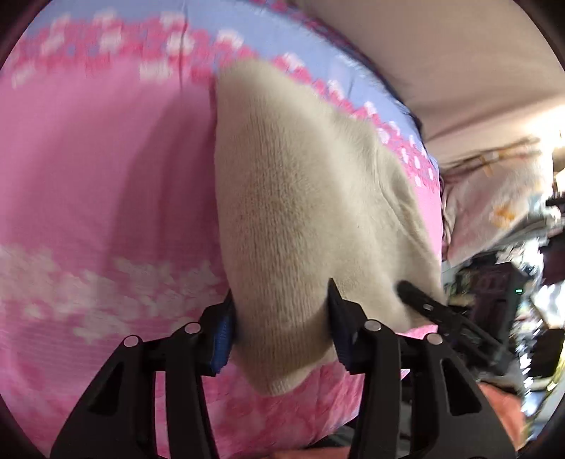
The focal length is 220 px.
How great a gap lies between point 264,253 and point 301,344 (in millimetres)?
48

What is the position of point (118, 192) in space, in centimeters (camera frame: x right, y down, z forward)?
(-11.8, -2.7, 12.3)

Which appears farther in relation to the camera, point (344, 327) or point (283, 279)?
point (283, 279)

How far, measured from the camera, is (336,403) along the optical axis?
9.12 inches

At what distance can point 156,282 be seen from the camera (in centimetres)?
13.5

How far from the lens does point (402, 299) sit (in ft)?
0.615

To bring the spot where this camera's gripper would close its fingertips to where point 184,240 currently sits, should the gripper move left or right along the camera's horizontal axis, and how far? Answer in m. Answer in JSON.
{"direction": "left", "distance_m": 0.074}

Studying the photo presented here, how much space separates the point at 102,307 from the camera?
10.7 cm

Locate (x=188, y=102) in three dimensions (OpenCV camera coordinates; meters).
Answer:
(-0.086, -0.118, 0.162)

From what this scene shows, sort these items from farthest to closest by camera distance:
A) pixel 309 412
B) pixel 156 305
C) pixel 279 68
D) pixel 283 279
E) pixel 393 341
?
pixel 279 68 → pixel 309 412 → pixel 156 305 → pixel 283 279 → pixel 393 341

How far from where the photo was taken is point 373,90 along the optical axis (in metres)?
0.387

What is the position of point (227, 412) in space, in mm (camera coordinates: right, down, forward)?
(-53, 182, 154)

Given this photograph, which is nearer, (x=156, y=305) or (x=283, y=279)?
(x=283, y=279)

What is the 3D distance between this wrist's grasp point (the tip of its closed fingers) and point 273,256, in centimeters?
3.4

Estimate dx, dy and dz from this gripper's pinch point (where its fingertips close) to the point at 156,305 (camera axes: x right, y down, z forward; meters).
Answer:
(-0.091, 0.021, 0.003)

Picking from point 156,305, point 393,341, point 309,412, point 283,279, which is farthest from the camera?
point 309,412

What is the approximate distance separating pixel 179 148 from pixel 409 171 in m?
0.493

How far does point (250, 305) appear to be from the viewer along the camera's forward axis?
99 millimetres

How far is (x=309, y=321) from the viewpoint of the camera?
9.8cm

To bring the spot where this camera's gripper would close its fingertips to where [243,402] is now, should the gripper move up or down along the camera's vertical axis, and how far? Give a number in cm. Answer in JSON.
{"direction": "down", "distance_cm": 13.9}

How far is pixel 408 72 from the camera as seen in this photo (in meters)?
0.339

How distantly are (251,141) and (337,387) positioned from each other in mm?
313

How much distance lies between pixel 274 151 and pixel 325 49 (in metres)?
0.374

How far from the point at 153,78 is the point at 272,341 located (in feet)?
0.779

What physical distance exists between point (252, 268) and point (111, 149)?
0.462 ft

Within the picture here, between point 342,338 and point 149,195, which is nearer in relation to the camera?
point 342,338

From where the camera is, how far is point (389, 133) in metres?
0.394
